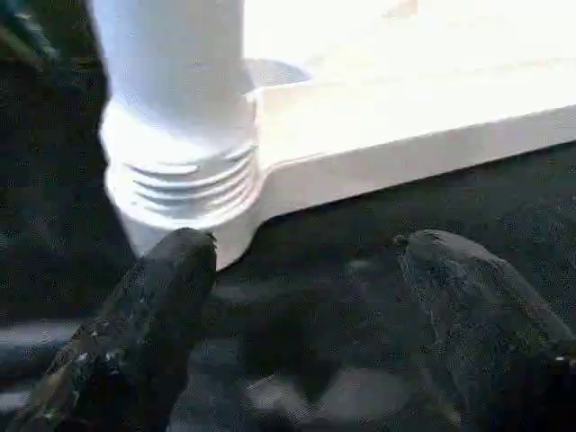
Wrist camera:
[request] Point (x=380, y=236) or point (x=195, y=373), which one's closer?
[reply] It's point (x=195, y=373).
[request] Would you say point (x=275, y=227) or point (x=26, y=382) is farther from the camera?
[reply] Point (x=275, y=227) is farther.
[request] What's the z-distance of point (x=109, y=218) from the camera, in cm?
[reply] Maybe 17.0 cm.
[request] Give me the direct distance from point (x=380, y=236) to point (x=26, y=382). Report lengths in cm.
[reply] That's roughly 16.0 cm.
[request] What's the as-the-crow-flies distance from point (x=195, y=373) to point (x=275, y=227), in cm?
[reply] ~7.8 cm
